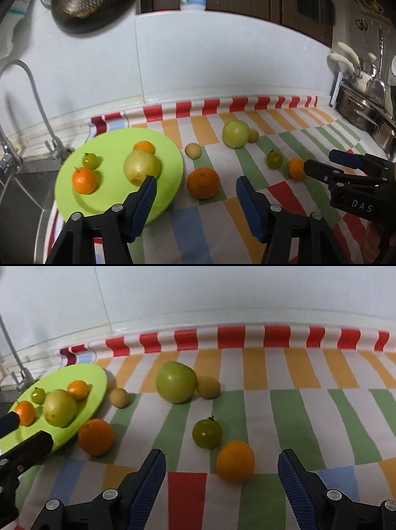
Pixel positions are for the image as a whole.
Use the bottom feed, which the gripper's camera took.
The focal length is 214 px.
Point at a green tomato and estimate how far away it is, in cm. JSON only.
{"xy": [207, 432], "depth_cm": 19.0}
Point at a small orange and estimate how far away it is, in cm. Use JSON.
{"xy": [235, 461], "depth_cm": 16.0}
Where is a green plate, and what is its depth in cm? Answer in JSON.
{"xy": [94, 378], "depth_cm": 28.9}
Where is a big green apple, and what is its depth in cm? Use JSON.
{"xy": [176, 382], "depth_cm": 22.9}
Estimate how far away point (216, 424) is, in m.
0.196
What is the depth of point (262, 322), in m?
0.323
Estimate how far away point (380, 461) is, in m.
0.163
